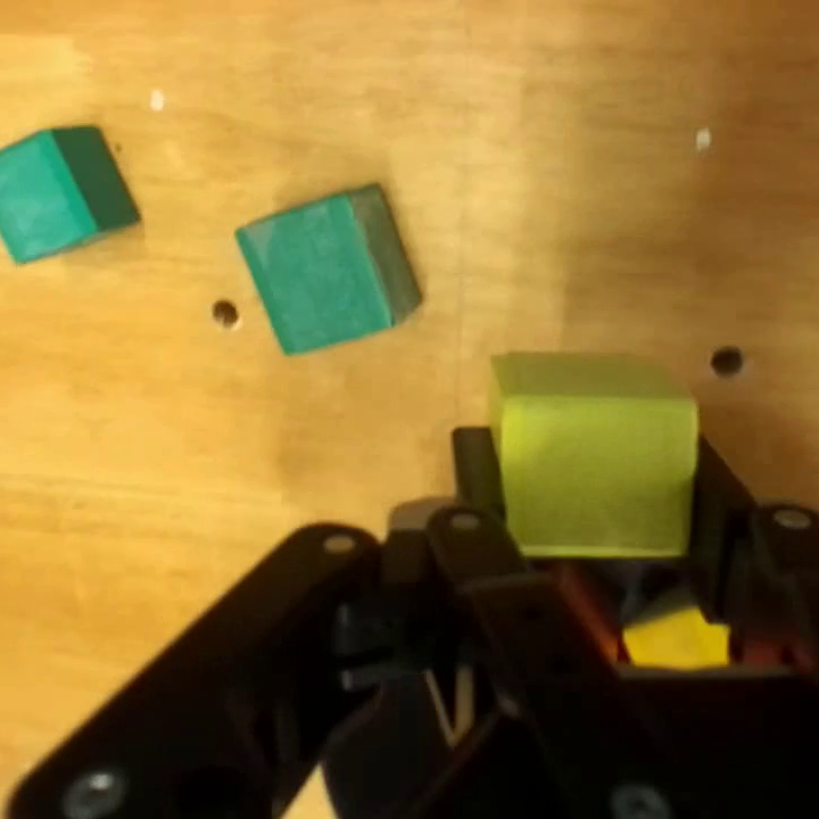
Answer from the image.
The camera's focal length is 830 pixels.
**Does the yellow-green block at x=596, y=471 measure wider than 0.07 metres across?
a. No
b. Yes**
a

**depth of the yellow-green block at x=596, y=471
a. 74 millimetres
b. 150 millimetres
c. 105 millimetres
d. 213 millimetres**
b

